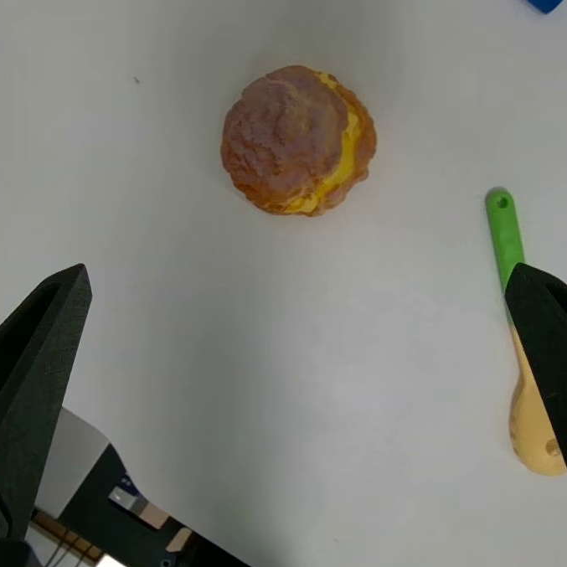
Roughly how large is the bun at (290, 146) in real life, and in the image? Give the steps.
Real size ≈ 7.2 cm
Opposite edges: (244, 195), (347, 89)
Size in pixels = √((347 - 244)² + (195 - 89)²) = 148 px
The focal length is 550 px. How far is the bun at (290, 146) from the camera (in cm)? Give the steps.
Depth = focal length · real size / size in pixels = 550 · 7.2 / 148 = 26.8 cm
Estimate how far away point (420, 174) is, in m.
0.307
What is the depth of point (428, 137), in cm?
30.2
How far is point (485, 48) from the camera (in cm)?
29.1
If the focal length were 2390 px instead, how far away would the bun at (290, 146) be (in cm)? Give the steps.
Depth = focal length · real size / size in pixels = 2390 · 7.2 / 148 = 116.3 cm
